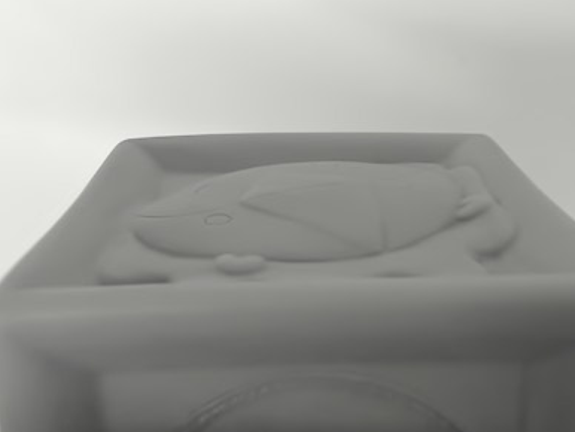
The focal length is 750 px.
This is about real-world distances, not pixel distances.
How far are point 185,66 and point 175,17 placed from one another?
15mm

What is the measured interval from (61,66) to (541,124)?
154mm

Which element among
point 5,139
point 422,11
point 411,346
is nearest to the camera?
point 411,346

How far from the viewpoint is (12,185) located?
255mm

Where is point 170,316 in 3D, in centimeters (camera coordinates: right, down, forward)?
(-1.0, 0.8, 6.3)

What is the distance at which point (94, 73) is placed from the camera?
0.792 ft

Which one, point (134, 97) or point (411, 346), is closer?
point (411, 346)

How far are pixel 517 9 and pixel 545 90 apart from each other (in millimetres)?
27

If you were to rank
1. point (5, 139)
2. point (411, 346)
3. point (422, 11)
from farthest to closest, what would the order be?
point (5, 139), point (422, 11), point (411, 346)

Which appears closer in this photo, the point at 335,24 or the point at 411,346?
the point at 411,346

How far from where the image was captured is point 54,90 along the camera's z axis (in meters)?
0.244

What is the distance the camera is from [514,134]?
9.47 inches

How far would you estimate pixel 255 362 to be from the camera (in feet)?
0.207

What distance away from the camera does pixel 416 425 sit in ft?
0.215

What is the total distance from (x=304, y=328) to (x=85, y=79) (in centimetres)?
19.9

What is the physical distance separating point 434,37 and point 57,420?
193 mm

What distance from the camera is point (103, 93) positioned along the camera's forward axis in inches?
9.58

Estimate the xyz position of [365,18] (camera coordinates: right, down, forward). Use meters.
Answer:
(0.024, -0.061, 0.231)

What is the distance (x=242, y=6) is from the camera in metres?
0.232

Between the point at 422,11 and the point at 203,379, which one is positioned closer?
the point at 203,379

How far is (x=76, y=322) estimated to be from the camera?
0.063 meters

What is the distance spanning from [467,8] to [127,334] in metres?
0.194

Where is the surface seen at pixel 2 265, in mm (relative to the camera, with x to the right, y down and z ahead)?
(-97, 17, 264)
